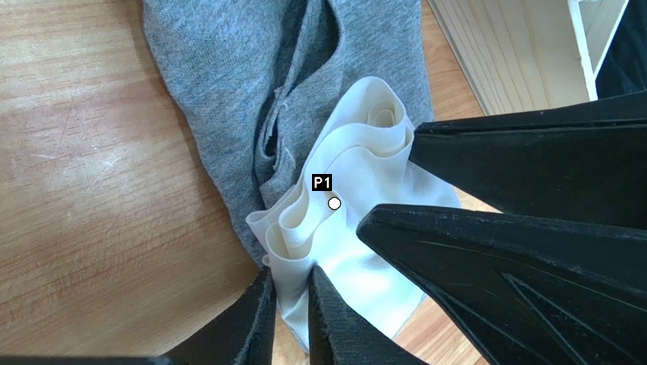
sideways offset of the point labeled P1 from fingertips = Right by 1.3 cm.
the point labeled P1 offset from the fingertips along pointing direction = 1.0 cm.
